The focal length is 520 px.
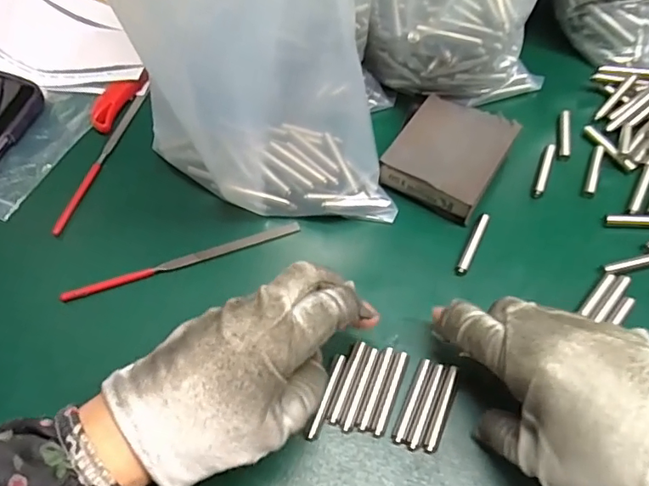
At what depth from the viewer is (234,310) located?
251 millimetres

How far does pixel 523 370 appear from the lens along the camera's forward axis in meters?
0.229

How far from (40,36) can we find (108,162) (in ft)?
0.572

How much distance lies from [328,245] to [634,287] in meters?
0.195

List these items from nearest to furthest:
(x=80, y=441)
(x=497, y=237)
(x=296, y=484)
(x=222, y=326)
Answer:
(x=80, y=441) < (x=222, y=326) < (x=296, y=484) < (x=497, y=237)

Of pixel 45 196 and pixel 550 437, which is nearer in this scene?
pixel 550 437

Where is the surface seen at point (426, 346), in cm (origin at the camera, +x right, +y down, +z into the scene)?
(6.0, 6.1, 30.7)

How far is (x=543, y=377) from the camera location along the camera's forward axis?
0.221 meters

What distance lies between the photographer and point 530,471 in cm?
23.2

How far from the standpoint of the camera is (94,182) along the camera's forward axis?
0.387m

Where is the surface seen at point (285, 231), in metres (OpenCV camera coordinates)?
(-0.026, -0.008, 0.357)

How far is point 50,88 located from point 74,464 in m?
0.348

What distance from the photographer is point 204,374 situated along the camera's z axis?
0.726 ft

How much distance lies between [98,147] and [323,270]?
0.238 metres

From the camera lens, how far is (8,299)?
33.4 centimetres

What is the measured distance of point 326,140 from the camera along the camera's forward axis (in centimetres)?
36.8

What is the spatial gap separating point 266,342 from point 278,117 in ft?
0.610

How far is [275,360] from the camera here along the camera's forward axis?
22.7cm

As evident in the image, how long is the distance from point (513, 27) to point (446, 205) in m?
0.139

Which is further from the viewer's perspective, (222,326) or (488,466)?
(488,466)

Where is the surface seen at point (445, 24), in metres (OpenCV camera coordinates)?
(0.081, -0.147, 0.351)

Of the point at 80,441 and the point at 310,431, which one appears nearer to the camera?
the point at 80,441

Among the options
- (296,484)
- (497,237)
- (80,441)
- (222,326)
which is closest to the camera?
(80,441)
